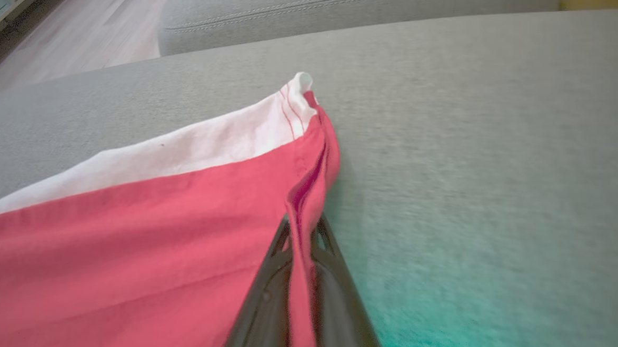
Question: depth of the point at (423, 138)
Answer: It's 5.0 in away.

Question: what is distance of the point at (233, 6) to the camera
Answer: The point at (233, 6) sits about 14.3 in away.

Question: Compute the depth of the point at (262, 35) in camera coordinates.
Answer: About 14.1 in.

